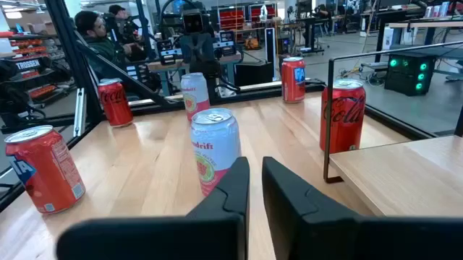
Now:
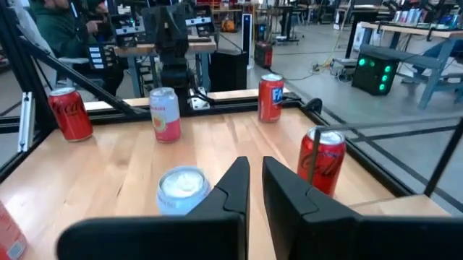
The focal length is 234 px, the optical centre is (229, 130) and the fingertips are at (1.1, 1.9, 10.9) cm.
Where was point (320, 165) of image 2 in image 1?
[340, 111]
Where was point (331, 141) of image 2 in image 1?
[350, 87]
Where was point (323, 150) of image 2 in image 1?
[341, 95]
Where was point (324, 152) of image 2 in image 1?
[343, 97]
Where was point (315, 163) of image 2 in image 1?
[335, 109]
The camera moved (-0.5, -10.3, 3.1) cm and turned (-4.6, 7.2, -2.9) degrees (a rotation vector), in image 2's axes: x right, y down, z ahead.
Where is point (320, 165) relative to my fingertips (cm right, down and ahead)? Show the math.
Match in image 1: (340, 111)
Lens distortion: small
With the camera's turn undone = (340, 111) rotated by (4.6, -7.2, 2.9) degrees = (308, 98)
Disparity in y = 98 - 165 = -67 px
Pixels from centre = 98 - 130 = -32 px
Depth = (focal length * move down - pixels from centre * move ahead) / disparity = (234 * (-10.3) - (-32) * 3.1) / (-67) = (-2410.2 - (-99.2)) / (-67) = -2311 / (-67) = 34.5 cm
Right of the camera = (x - centre x) * depth / focal length = (320 - 229) * 34.5 / 234 = 13.4 cm
Down from the camera = (y - centre y) * depth / focal length = (165 - 130) * 34.5 / 234 = 5.2 cm
From the fingertips = (right, down, depth) - fingertips = (13.4, 5.2, 34.5) - (1.1, 1.9, 10.9) = (12.3, 3.3, 23.6) cm
Between the fingers? no
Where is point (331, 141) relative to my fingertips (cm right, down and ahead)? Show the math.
Match in image 1: (350, 87)
Lens distortion: small
With the camera's turn undone = (350, 87) rotated by (4.6, -7.2, 2.9) degrees = (319, 75)
Disparity in y = 75 - 141 = -66 px
Pixels from centre = 75 - 130 = -55 px
Depth = (focal length * move down - pixels from centre * move ahead) / disparity = (234 * (-10.3) - (-55) * 3.1) / (-66) = (-2410.2 - (-170.5)) / (-66) = -2239.7 / (-66) = 33.9 cm
Right of the camera = (x - centre x) * depth / focal length = (331 - 229) * 33.9 / 234 = 14.8 cm
Down from the camera = (y - centre y) * depth / focal length = (141 - 130) * 33.9 / 234 = 1.6 cm
From the fingertips = (right, down, depth) - fingertips = (14.8, 1.6, 33.9) - (1.1, 1.9, 10.9) = (13.7, -0.3, 23.0) cm
Between the fingers? no
